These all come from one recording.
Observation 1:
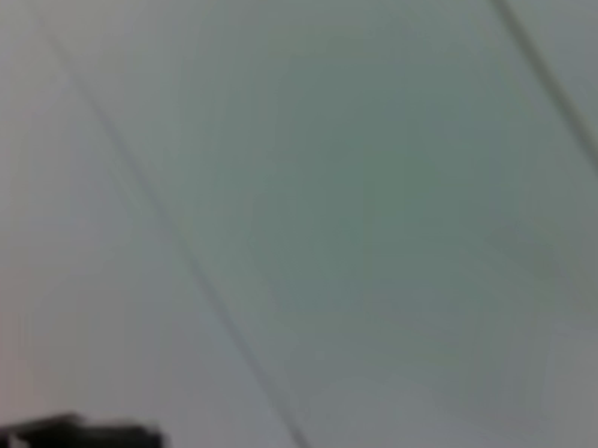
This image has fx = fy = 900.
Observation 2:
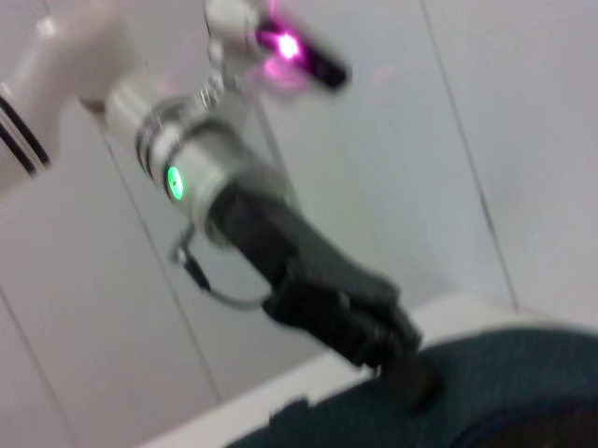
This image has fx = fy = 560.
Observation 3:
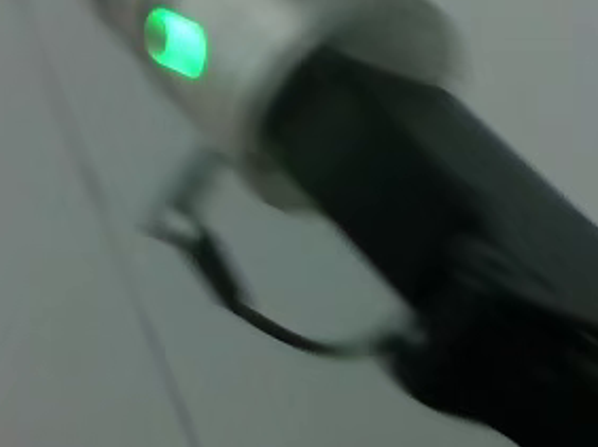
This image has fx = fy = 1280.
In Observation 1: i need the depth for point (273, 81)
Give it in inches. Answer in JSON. {"answer_in": 24.0}
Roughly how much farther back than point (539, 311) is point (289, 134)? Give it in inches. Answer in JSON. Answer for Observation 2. {"answer_in": 20.7}
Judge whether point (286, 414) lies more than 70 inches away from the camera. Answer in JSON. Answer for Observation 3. {"answer": false}
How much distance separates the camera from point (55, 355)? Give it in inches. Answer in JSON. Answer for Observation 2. {"answer_in": 52.8}
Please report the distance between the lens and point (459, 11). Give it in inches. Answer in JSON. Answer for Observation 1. {"answer_in": 19.2}
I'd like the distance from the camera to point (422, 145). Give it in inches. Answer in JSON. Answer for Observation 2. {"answer_in": 28.8}
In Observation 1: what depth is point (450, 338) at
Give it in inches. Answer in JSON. {"answer_in": 22.9}
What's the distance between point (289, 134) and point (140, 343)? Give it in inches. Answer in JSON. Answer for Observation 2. {"answer_in": 24.9}
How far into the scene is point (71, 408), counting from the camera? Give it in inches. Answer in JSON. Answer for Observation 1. {"answer_in": 39.1}
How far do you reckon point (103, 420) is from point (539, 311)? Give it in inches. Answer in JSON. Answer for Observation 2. {"answer_in": 44.1}
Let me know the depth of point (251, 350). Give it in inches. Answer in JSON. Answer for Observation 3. {"answer_in": 54.0}
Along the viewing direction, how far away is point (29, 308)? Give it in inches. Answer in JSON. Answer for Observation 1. {"answer_in": 38.9}
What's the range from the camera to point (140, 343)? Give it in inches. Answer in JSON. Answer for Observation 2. {"answer_in": 54.1}
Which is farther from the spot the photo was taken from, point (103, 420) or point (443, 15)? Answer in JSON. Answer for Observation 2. {"answer": "point (103, 420)"}
